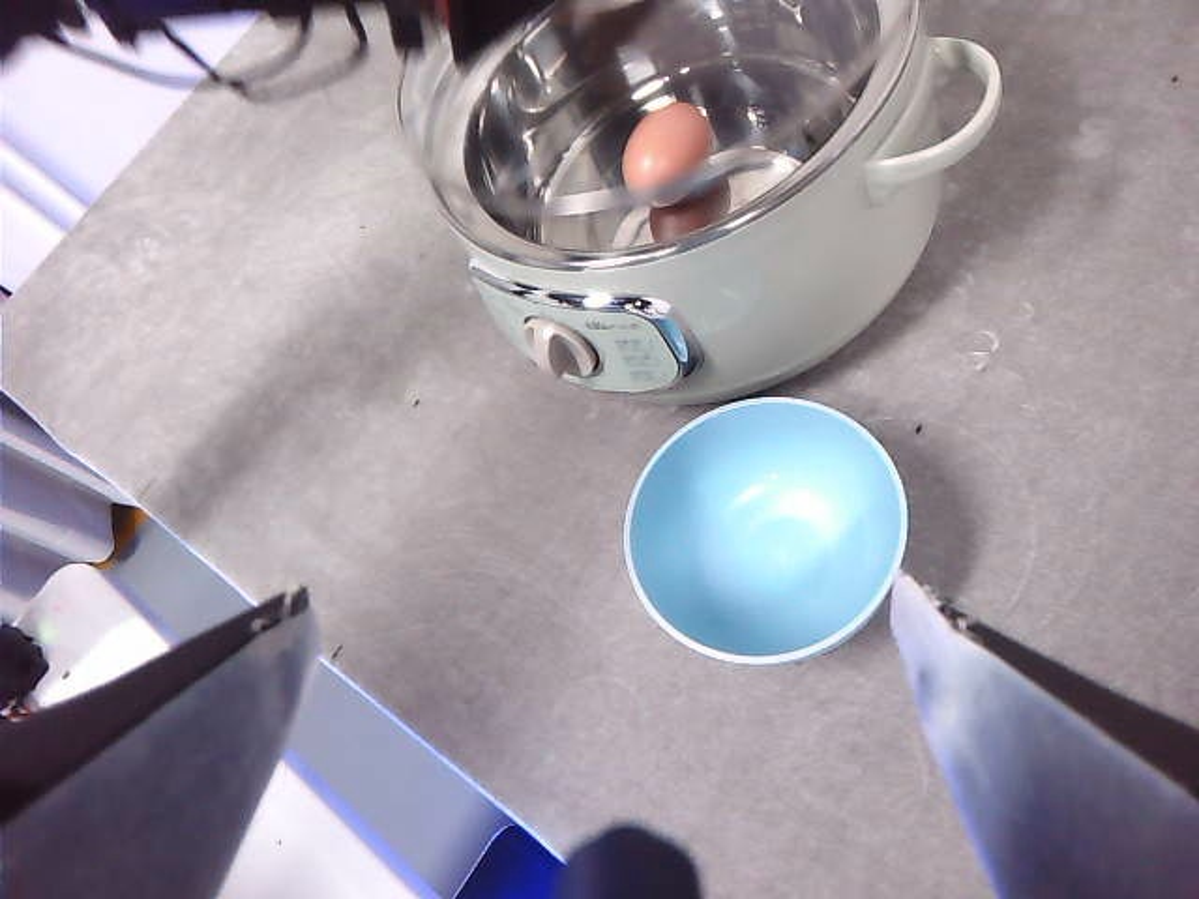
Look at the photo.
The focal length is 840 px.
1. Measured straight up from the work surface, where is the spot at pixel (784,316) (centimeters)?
7.4 cm.
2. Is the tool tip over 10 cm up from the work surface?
Yes.
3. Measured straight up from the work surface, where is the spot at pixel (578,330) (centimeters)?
9.9 cm.
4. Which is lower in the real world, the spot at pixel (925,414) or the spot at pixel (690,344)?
The spot at pixel (925,414).
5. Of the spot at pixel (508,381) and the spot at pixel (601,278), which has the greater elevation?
The spot at pixel (601,278).
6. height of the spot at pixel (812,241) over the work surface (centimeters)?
10.6 cm.
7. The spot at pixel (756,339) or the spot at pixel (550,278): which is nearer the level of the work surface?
The spot at pixel (756,339).
